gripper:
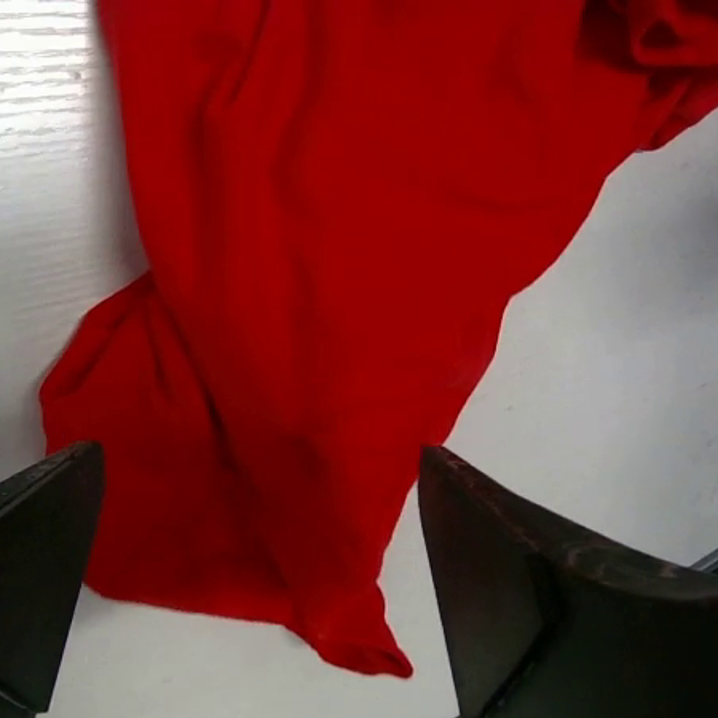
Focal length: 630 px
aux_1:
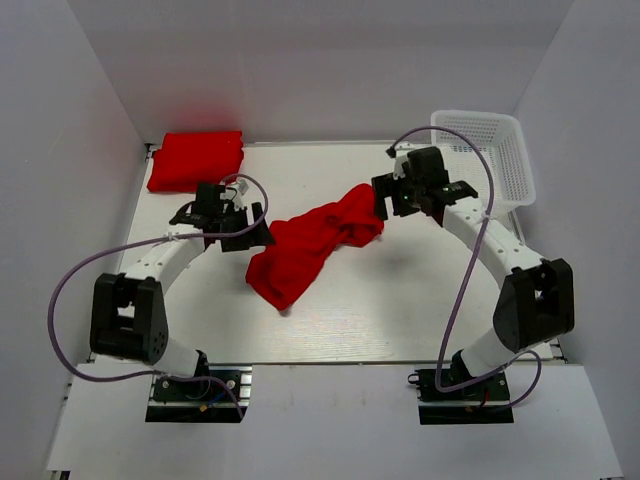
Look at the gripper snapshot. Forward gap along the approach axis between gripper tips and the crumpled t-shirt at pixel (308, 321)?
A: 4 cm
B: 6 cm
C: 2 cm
B
